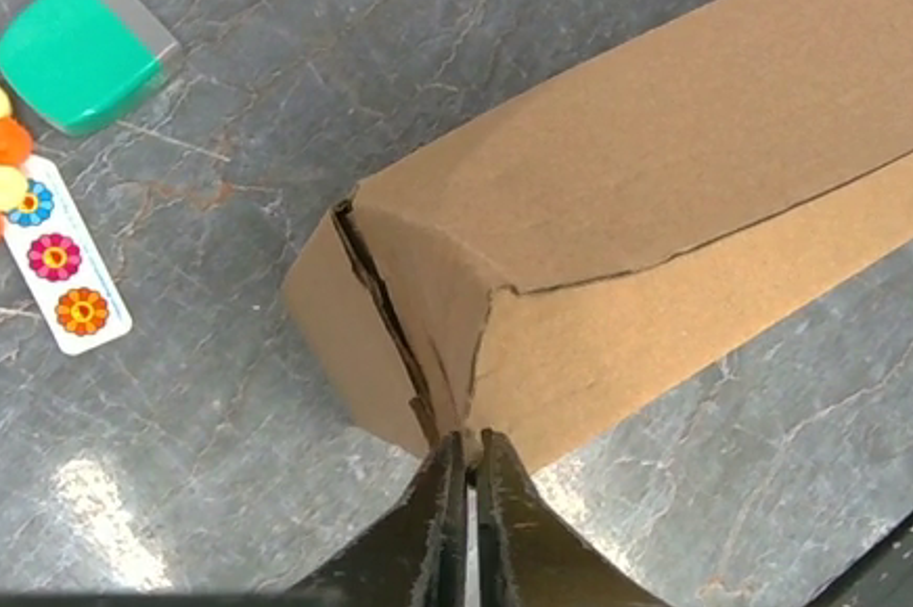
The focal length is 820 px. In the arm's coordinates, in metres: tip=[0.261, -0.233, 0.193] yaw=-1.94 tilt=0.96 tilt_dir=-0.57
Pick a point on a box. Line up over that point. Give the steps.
Box: pixel (597, 212)
Going straight down, the gripper lands at: (350, 418)
Error right in the picture ≈ 0.015 m
Error up in the picture ≈ 0.040 m
Picture right, in the arm's axes = (cos(yaw), sin(yaw)) = (cos(-1.94), sin(-1.94)) = (-0.361, -0.933)
Picture up, in the arm's axes = (-sin(yaw), cos(yaw)) = (0.933, -0.361)
Move = error right × picture right + error up × picture up = 0.015 × (-0.361, -0.933) + 0.040 × (0.933, -0.361) = (0.032, -0.028) m
Target = tip + move = (0.261, -0.233) + (0.032, -0.028) = (0.293, -0.261) m
Length of the move = √(0.032² + (-0.028)²) = 0.043 m
Lined up before the move (within 0.02 m)? 0.043 ≥ 0.02, so no
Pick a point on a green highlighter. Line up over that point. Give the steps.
Green highlighter: pixel (84, 53)
Going straight down, the gripper lands at: (350, 418)
Error right in the picture ≈ -0.095 m
Error up in the picture ≈ 0.127 m
Picture right, in the arm's axes = (cos(yaw), sin(yaw)) = (cos(-1.94), sin(-1.94)) = (-0.361, -0.933)
Picture up, in the arm's axes = (-sin(yaw), cos(yaw)) = (0.933, -0.361)
Move = error right × picture right + error up × picture up = -0.095 × (-0.361, -0.933) + 0.127 × (0.933, -0.361) = (0.153, 0.043) m
Target = tip + move = (0.261, -0.233) + (0.153, 0.043) = (0.414, -0.190) m
Length of the move = √(0.153² + 0.043²) = 0.159 m
Lined up before the move (within 0.02 m)? 0.159 ≥ 0.02, so no
